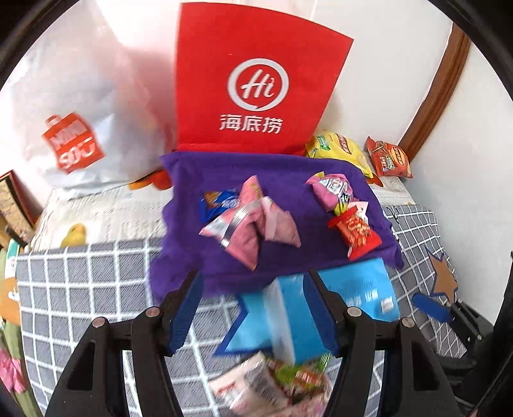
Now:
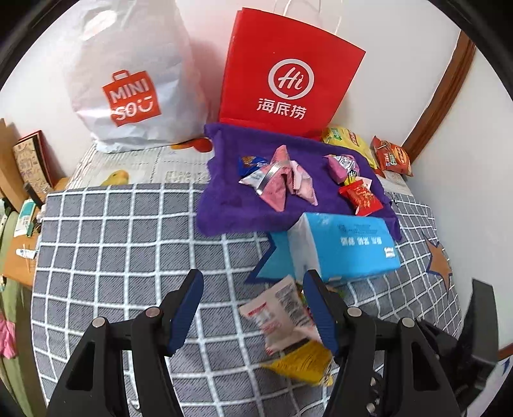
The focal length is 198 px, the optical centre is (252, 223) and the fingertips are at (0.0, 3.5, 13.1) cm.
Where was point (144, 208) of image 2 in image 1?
[101, 273]
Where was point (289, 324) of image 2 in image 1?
[261, 401]
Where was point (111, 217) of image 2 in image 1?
[73, 285]
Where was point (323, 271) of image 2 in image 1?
[298, 353]
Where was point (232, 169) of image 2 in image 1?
[192, 215]
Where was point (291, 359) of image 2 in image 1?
out of view
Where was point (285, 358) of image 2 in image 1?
out of view
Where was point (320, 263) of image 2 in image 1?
[293, 344]
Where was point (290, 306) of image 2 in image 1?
[260, 387]
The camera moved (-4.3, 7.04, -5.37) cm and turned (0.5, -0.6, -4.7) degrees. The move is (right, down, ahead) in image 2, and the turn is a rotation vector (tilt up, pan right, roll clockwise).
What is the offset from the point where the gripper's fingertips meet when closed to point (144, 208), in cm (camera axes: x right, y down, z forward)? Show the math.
Same point in image 1: (101, 273)
Lens distortion: too large to triangulate
Depth by eye ≈ 24.3 cm
Right of the camera ≈ -14.9 cm
Down from the camera ≈ -2.1 cm
Offset = (right, down, depth) − fingertips = (-14.9, -2.1, 24.3) − (0.0, 3.5, 13.1) = (-14.9, -5.6, 11.2) cm
Would the fingertips close on that exact spot? no
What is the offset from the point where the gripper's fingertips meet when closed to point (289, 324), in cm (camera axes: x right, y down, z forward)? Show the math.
Same point in image 1: (261, 401)
Lens distortion: too large to triangulate
Depth by eye ≈ 18.5 cm
Right of the camera ≈ 3.8 cm
Down from the camera ≈ 10.6 cm
Offset = (right, down, depth) − fingertips = (3.8, 10.6, 18.5) − (0.0, 3.5, 13.1) = (3.8, 7.1, 5.4) cm
Would the fingertips close on that exact spot? no
